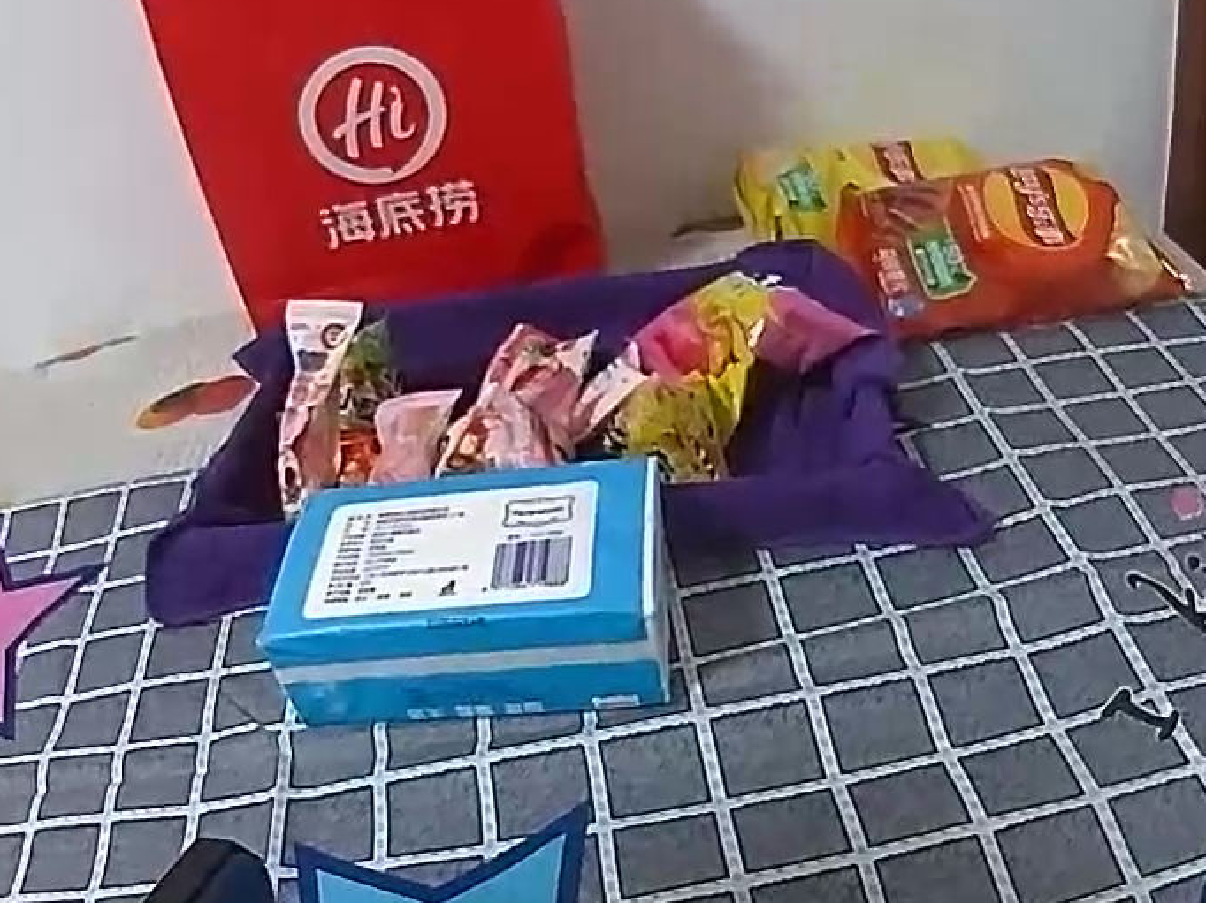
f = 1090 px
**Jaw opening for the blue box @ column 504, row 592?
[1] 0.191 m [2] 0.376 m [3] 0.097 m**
[3] 0.097 m

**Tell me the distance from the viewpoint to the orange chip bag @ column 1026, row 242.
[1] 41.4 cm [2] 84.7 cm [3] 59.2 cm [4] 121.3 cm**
[3] 59.2 cm

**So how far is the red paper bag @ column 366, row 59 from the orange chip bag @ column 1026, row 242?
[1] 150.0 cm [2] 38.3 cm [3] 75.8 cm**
[2] 38.3 cm

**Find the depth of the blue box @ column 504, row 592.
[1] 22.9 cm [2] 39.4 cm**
[2] 39.4 cm

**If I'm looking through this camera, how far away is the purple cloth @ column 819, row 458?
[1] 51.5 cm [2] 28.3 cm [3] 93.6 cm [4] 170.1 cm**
[1] 51.5 cm

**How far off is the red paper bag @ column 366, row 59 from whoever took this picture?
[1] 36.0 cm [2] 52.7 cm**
[2] 52.7 cm

